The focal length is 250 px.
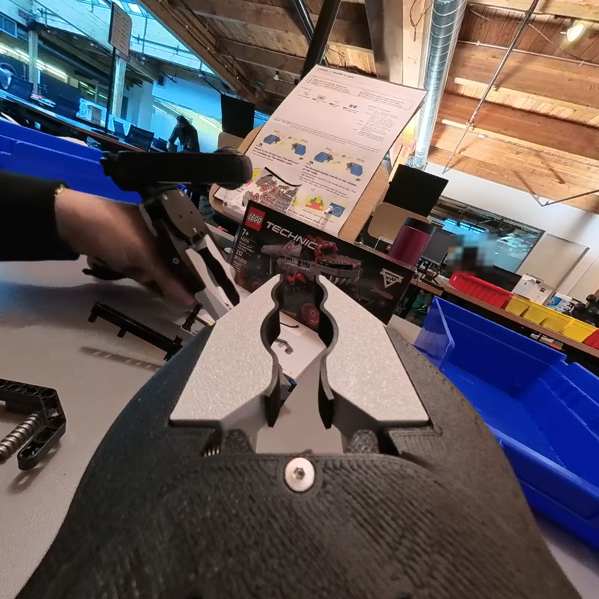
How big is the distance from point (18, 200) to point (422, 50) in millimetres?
4196

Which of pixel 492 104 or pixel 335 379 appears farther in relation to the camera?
pixel 492 104

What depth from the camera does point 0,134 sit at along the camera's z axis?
0.433 meters

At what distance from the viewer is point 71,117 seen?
12.107 feet

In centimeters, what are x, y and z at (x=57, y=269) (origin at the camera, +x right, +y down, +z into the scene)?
(-27.2, -3.4, 28.2)

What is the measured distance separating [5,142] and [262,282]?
20.44 inches

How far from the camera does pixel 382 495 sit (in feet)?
0.154

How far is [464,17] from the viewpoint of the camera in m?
2.885

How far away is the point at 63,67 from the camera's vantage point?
4.704m

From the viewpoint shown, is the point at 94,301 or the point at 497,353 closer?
the point at 94,301

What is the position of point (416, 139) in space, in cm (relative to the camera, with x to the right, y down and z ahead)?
(222.6, -306.1, 480.1)

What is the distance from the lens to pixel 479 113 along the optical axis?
4.162 metres

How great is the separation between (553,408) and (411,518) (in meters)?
0.474

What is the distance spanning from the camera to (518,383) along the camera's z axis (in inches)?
16.80

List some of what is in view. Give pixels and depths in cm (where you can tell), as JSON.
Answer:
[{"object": "spring", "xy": [39, 421], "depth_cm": 13.8}, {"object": "blue bin", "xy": [518, 405], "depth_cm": 40.3}, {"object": "booklet", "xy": [301, 347], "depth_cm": 32.4}, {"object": "stand", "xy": [371, 201], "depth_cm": 47.9}, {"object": "Lego box", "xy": [324, 269]}]

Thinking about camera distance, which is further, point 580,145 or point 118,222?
point 580,145

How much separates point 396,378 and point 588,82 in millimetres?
5017

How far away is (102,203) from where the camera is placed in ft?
0.756
